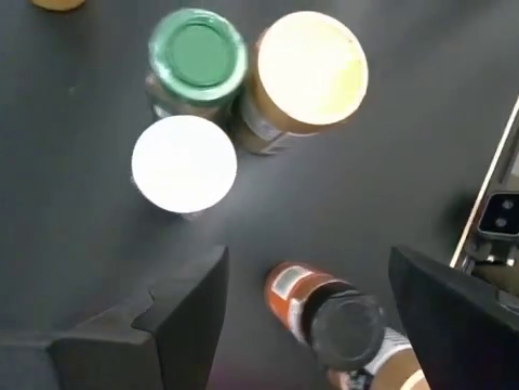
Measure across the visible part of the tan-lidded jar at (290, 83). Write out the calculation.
Actual span ≈ 5.9 cm
Edges: (249, 72), (360, 103)
Span in the image = √((360 − 249)² + (103 − 72)²) = 115 px
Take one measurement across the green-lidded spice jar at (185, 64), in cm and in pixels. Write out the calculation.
Actual span ≈ 4.4 cm
Edges: (149, 61), (246, 70)
Span in the image = √((246 − 149)² + (70 − 61)²) = 97 px
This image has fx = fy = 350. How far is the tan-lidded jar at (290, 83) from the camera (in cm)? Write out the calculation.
Distance = focal length × actual span / span in the image = 350 × 5.9 / 115 = 18.0 cm
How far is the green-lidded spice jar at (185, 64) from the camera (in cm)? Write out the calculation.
Distance = focal length × actual span / span in the image = 350 × 4.4 / 97 = 15.9 cm
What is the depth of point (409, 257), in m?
0.10
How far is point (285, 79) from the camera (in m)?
0.17
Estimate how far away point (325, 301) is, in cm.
18.3
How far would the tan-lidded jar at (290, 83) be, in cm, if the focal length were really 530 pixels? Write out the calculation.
Distance = focal length × actual span / span in the image = 530 × 5.9 / 115 = 27.2 cm
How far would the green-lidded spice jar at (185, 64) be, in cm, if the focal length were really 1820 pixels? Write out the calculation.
Distance = focal length × actual span / span in the image = 1820 × 4.4 / 97 = 82.6 cm
